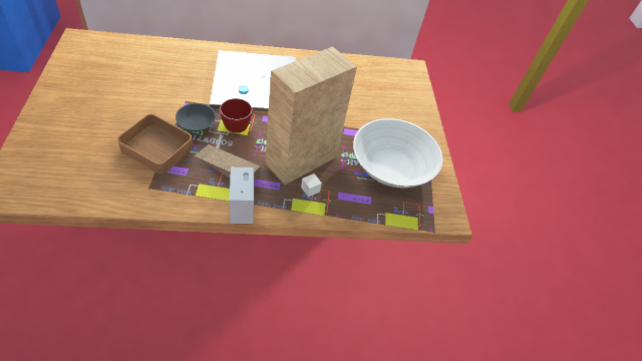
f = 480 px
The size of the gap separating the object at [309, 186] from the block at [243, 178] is 0.091 m.
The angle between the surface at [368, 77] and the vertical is 90 degrees.
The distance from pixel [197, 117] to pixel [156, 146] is 0.107 m.
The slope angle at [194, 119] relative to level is 2 degrees.
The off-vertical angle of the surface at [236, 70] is 90 degrees.
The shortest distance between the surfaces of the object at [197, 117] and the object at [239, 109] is 0.011 m.
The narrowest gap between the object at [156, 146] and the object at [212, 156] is 0.014 m.
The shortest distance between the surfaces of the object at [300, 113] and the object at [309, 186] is 0.021 m.
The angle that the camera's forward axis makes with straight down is 40 degrees.
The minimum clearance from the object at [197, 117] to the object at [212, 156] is 0.030 m.
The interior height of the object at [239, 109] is 0.040 m.
